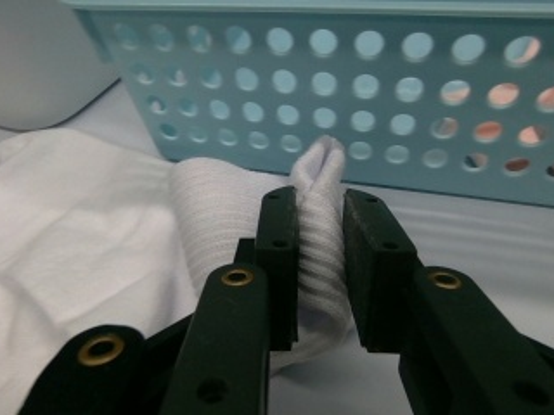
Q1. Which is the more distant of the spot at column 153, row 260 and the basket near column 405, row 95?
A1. spot at column 153, row 260

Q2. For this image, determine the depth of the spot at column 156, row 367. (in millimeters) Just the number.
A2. 62

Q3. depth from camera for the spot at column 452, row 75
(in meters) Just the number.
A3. 0.119

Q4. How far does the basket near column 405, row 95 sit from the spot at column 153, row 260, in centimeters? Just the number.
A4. 11.8

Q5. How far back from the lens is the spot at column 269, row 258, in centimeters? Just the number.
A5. 7.3

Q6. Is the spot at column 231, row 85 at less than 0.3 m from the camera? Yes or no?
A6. Yes.

